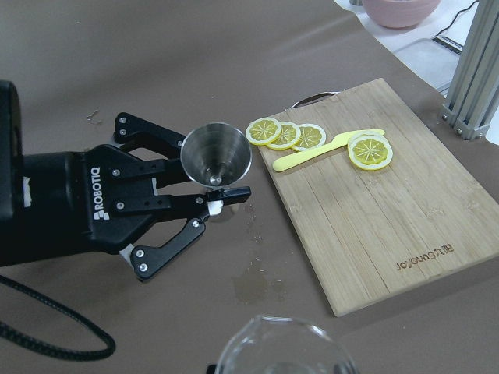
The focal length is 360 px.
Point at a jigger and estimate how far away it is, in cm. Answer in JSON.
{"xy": [215, 151], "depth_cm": 26.8}
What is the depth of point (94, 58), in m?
0.818
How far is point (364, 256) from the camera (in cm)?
42.5
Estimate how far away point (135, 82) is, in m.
0.737
